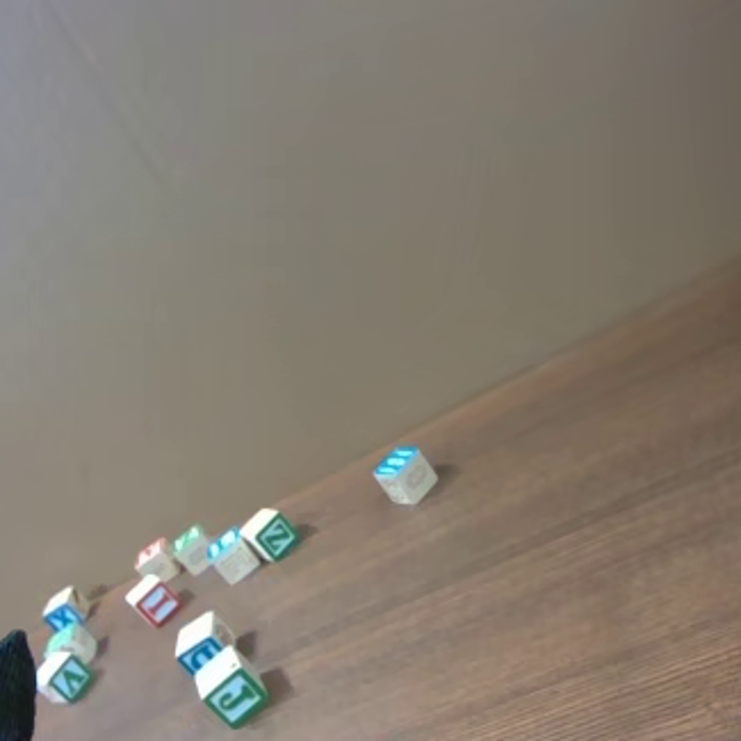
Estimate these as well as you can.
- How far off are the gripper fingertips from the pale wooden cube near 204,637?
- Around 43.4 cm.
